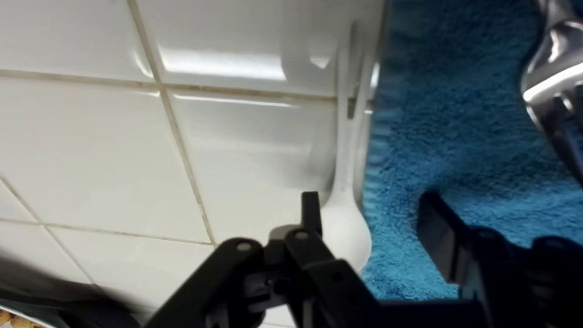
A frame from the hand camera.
**Question:** which is deeper pixel (411, 234) or pixel (459, 79)
**Answer:** Pixel (411, 234) is farther.

**Question:** what is distance of pixel (412, 201) to the camera
Measure in cm.
**Answer:** 16.0 cm.

**Question:** does the camera sit more than 6 cm from pixel (177, 83)
Return a boolean.
**Answer:** True

